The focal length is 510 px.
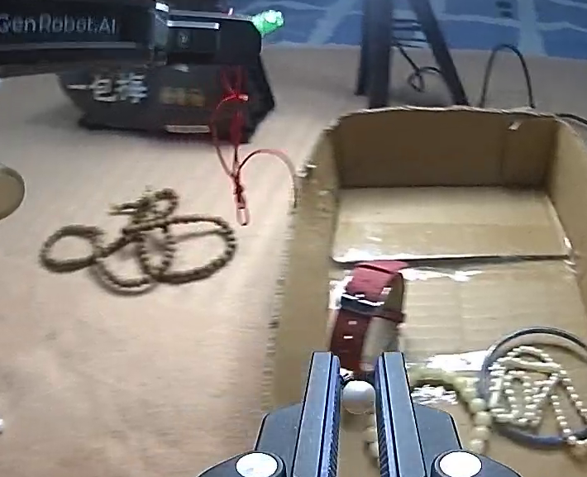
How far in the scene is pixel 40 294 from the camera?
34.9 cm

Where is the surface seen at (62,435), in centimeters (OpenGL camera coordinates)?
(-13.8, -11.3, -26.1)

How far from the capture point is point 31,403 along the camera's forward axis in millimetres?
279

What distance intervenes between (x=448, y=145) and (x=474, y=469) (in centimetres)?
29.8

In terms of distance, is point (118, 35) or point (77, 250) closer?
point (118, 35)

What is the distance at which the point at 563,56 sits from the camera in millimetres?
532

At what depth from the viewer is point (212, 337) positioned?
297 mm

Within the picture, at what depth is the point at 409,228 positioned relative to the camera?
329 millimetres

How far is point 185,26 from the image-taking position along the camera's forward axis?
0.154 m

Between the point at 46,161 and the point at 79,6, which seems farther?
the point at 46,161

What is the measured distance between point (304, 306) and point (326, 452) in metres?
0.169

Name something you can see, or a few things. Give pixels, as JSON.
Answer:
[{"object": "brown bead necklace", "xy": [145, 249]}]

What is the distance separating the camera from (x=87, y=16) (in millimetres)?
105

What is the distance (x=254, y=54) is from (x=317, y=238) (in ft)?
0.449

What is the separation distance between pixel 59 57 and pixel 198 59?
0.228ft

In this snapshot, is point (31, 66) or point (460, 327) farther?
point (460, 327)

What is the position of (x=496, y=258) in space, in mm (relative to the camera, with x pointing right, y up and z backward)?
(126, -13, -299)

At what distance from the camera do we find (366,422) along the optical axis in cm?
23.2
